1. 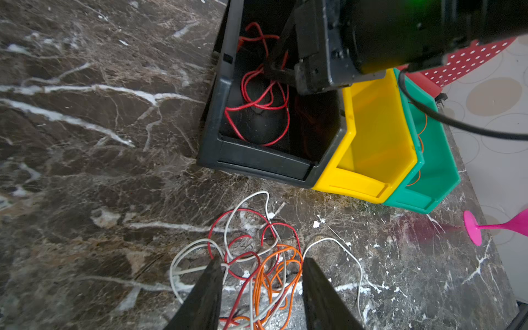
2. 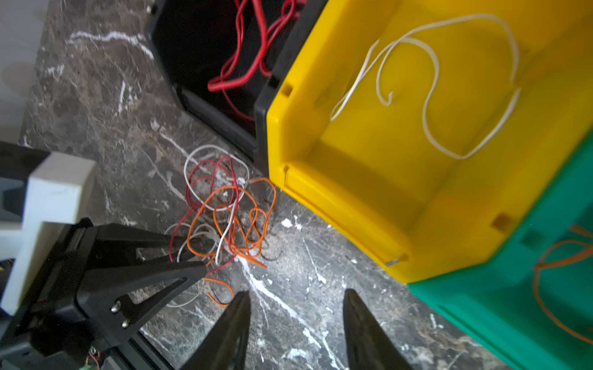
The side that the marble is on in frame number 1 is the left.
